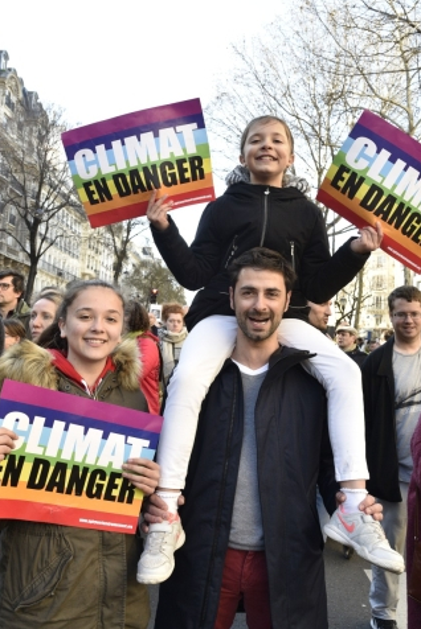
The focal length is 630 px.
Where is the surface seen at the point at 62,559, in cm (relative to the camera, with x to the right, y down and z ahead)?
(-54, 90, 232)

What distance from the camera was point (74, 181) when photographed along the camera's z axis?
3.33 metres

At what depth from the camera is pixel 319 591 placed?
251 cm

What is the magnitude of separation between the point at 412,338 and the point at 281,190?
2.22 m

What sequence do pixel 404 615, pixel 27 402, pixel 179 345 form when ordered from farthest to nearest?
pixel 179 345 > pixel 404 615 > pixel 27 402

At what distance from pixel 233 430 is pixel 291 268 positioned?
73cm

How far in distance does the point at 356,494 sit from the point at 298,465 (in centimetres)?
25

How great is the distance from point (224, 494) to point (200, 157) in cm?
174

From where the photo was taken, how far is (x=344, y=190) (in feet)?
10.7

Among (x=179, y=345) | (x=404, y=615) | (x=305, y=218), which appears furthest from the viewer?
(x=179, y=345)

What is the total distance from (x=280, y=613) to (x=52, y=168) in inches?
1403

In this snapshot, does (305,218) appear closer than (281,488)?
No

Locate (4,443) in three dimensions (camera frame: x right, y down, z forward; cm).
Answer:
(-74, 46, 225)

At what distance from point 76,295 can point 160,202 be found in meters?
0.73

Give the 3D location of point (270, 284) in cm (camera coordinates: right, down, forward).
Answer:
(24, -12, 253)

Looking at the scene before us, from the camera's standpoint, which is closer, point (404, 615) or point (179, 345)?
point (404, 615)

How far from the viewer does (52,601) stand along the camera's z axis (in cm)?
229

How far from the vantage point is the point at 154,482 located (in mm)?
2410

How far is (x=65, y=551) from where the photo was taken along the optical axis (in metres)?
2.33

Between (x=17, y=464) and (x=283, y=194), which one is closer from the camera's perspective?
(x=17, y=464)

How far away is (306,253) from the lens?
3047 mm

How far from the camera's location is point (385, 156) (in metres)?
3.22

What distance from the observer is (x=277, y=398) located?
2.50 metres
